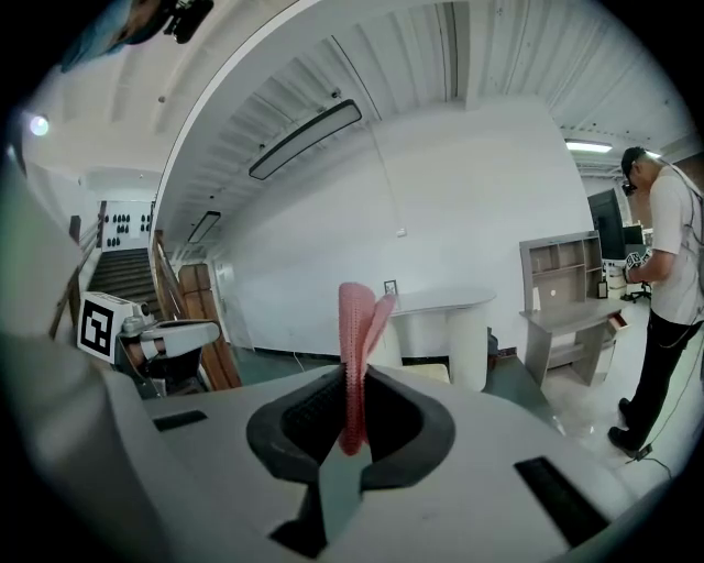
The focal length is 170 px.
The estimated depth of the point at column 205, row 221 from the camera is 1.88 m.
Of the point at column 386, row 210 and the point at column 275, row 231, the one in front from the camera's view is the point at column 386, row 210.
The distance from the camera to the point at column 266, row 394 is 0.06 m.
